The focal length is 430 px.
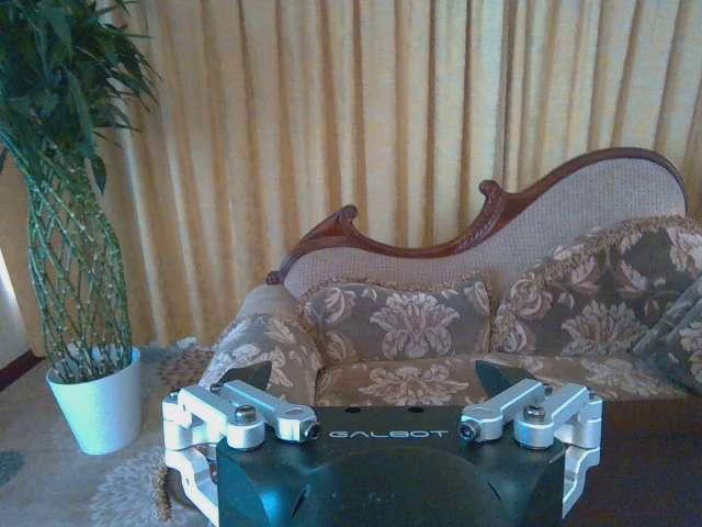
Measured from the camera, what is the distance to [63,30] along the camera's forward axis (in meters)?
1.215

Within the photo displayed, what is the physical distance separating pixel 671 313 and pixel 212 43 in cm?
216.2

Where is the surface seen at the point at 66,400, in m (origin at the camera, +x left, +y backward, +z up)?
(1.084, -1.616, -0.499)

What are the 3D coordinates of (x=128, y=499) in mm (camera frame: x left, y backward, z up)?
(787, -1499, -810)

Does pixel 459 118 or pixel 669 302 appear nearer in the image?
pixel 669 302

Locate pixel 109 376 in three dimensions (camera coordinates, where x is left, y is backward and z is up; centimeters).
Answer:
(94.2, -165.5, -41.7)

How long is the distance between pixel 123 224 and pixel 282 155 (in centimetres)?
90.1

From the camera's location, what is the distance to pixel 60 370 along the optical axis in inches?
65.31

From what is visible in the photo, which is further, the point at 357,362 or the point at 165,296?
the point at 165,296

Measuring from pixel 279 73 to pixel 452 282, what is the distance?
4.240 feet

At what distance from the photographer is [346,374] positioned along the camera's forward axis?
1.434 metres

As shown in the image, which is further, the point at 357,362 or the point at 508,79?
the point at 508,79

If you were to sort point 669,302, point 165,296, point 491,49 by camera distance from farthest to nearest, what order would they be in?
1. point 165,296
2. point 491,49
3. point 669,302

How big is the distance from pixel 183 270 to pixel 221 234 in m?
0.279

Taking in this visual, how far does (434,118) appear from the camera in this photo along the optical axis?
2.109 metres

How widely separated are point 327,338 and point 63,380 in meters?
1.068

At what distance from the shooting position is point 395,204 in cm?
223.1

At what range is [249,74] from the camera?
80.45 inches

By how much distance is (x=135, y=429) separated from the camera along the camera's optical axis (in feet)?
5.887

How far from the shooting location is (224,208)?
2.250m

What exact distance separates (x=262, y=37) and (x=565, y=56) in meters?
1.460

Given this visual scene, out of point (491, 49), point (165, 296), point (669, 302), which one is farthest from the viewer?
point (165, 296)

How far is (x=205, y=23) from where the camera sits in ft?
6.469
